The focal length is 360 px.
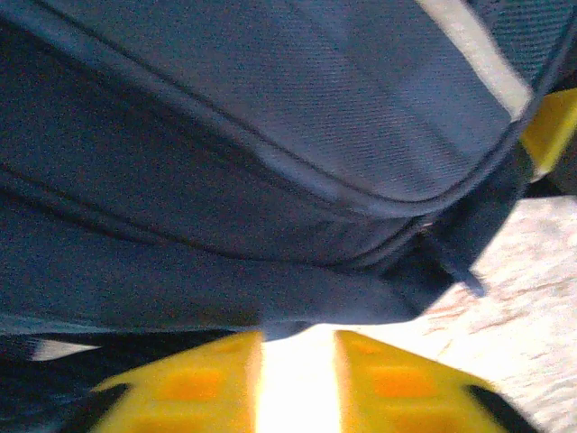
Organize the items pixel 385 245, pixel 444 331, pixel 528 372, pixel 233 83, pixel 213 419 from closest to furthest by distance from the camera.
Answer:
pixel 213 419, pixel 233 83, pixel 385 245, pixel 444 331, pixel 528 372

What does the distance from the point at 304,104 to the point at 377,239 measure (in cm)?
6.3

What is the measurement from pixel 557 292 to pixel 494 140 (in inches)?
6.90

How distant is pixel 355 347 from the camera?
7.8cm

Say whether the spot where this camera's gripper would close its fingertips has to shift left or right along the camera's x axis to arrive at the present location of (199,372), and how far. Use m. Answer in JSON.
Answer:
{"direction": "left", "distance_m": 0.020}

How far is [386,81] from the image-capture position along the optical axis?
9.2 centimetres

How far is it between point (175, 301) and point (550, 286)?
9.43 inches

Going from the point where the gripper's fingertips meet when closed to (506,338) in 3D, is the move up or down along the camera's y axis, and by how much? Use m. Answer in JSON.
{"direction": "down", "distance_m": 0.040}

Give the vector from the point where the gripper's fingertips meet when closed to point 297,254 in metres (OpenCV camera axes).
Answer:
(0.000, -0.023, 0.024)

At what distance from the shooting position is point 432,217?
0.143 m

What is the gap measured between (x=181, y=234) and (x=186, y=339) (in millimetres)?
33

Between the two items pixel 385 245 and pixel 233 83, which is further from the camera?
pixel 385 245

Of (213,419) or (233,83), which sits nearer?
(213,419)

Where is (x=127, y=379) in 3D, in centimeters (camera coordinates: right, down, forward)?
(-3.1, 3.0, 6.5)

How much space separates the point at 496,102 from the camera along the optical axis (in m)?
0.107

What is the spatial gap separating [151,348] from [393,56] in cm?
10.6

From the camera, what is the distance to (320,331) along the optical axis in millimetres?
163

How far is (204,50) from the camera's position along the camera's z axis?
73mm

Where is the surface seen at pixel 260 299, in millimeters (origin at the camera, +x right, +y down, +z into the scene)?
(-9, 22, 95)

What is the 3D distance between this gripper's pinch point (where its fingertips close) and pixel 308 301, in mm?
16

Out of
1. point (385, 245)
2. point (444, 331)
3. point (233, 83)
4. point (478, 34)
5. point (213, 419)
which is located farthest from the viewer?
point (444, 331)

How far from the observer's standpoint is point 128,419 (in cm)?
5.5

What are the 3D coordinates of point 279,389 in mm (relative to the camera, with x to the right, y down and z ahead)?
(-6, 79, 161)

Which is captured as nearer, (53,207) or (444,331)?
(53,207)

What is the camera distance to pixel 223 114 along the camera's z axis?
3.09 inches

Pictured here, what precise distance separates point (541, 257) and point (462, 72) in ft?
0.550

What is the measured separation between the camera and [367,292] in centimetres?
12.0
